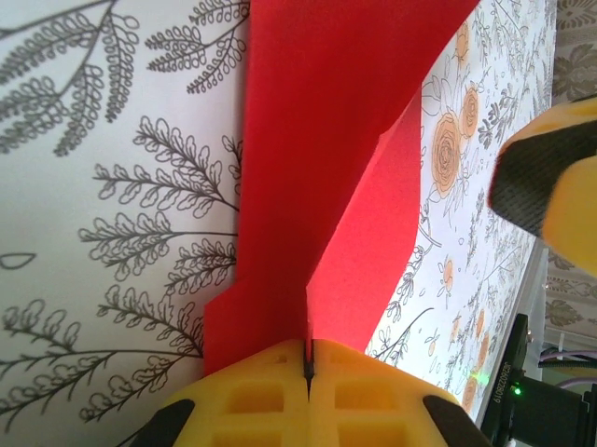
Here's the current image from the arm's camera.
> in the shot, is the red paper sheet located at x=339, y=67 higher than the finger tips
yes
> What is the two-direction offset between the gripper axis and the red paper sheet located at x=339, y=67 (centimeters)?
right 0.8, then up 6.7
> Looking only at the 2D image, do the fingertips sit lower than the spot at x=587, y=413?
no
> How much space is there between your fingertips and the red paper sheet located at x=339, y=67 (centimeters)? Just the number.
7.5
